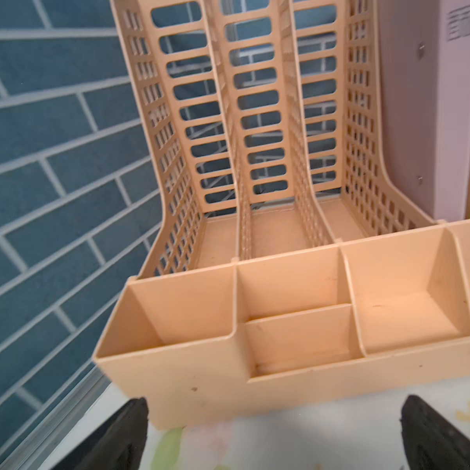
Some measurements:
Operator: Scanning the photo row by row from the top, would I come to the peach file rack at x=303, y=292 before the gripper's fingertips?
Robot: yes
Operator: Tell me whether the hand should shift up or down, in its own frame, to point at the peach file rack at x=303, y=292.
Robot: down
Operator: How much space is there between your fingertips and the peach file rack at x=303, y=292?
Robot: ~4.7 inches
